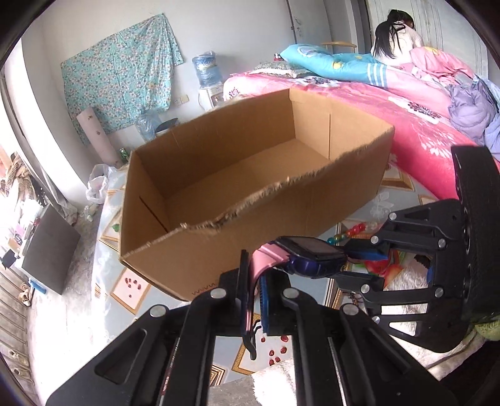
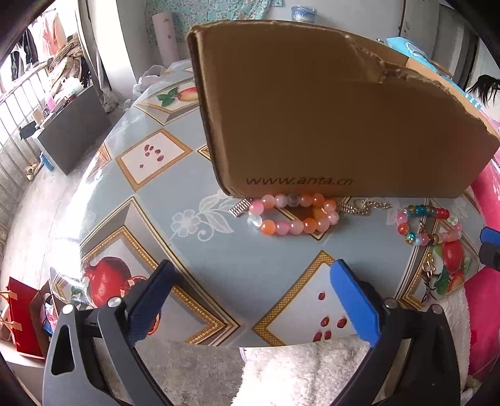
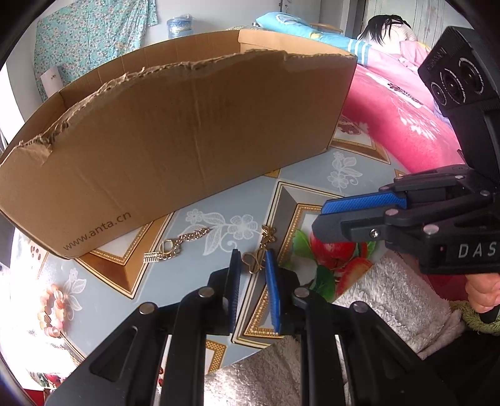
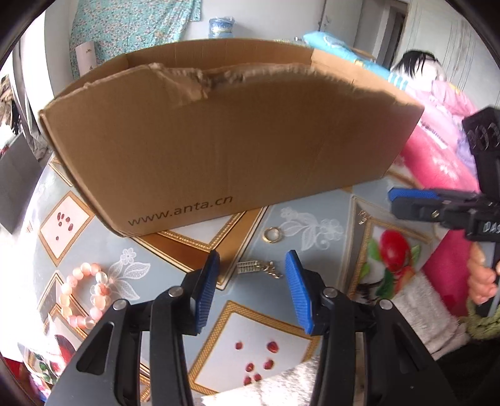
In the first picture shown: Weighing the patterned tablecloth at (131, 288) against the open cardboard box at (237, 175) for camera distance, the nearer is the patterned tablecloth.
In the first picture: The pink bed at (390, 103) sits 38.0 cm from the camera.
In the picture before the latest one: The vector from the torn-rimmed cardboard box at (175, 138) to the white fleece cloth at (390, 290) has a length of 20.6 cm.
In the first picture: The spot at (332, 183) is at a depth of 15.0 cm.
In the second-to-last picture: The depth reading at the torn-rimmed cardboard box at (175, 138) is 9.7 cm.
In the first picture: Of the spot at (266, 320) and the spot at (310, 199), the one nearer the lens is the spot at (266, 320).
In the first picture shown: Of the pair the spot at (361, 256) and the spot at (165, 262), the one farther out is the spot at (361, 256).
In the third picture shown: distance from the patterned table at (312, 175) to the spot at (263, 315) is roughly 13.0 cm
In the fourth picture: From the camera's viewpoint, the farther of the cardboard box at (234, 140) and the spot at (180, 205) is the spot at (180, 205).
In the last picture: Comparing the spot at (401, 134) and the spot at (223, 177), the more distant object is the spot at (401, 134).
